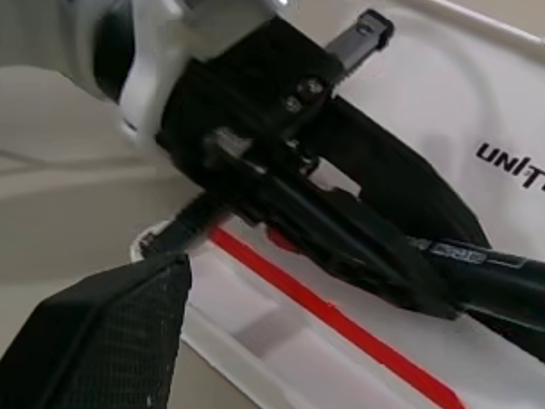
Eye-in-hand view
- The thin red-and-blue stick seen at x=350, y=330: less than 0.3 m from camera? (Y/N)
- Y
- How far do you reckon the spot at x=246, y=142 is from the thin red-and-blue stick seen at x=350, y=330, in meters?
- The distance of the spot at x=246, y=142 from the thin red-and-blue stick seen at x=350, y=330 is about 0.083 m.
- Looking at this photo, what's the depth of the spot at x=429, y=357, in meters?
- The z-distance from the camera to the spot at x=429, y=357 is 0.238 m.
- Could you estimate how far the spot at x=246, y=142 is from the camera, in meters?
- Relative to the camera, the spot at x=246, y=142 sits at a depth of 0.209 m.
